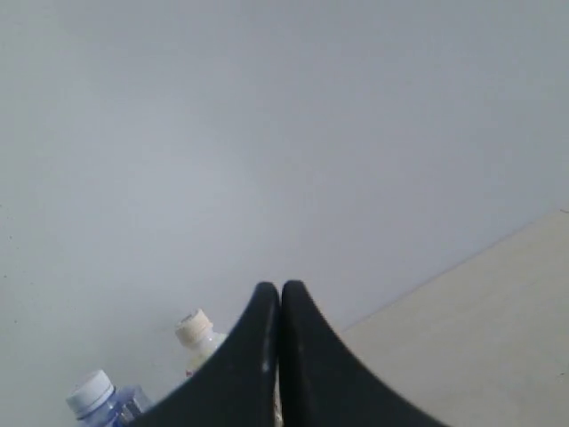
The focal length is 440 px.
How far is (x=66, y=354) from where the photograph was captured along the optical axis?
69.9 centimetres

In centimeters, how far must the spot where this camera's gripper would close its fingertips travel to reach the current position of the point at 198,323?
28.3

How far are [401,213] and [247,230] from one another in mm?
235

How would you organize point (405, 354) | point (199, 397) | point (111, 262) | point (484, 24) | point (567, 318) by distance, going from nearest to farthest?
point (199, 397), point (567, 318), point (405, 354), point (484, 24), point (111, 262)

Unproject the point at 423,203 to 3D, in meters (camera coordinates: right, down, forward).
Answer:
(0.211, 0.011, 0.661)

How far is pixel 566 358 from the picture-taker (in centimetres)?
40.3

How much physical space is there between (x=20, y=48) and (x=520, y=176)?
0.738m

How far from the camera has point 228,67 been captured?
0.624 metres

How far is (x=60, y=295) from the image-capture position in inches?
27.01

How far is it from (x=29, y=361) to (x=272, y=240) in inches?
16.99

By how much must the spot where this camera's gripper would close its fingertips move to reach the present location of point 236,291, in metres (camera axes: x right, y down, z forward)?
(-0.073, 0.118, 0.565)

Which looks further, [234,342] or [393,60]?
[393,60]

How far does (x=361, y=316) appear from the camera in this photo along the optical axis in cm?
69.0

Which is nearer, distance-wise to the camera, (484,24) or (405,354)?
(405,354)

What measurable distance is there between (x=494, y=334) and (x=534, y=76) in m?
0.373

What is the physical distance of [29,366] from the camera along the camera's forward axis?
2.300ft

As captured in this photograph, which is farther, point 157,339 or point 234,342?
point 157,339

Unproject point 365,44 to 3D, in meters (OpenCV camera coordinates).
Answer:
(0.116, -0.214, 0.621)

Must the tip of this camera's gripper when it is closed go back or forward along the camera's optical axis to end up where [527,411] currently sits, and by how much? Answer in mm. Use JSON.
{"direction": "forward", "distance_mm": 254}

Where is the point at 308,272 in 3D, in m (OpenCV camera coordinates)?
(0.040, 0.119, 0.679)

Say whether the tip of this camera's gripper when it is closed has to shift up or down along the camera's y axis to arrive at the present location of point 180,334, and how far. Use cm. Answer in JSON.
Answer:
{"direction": "down", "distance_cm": 8.8}

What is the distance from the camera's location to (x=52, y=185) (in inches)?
25.82

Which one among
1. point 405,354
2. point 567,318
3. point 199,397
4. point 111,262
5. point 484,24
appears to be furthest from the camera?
point 111,262

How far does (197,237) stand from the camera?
67.1 centimetres

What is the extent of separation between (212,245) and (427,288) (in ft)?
1.101

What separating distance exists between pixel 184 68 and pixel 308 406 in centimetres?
61.4

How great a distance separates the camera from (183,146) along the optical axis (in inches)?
25.43
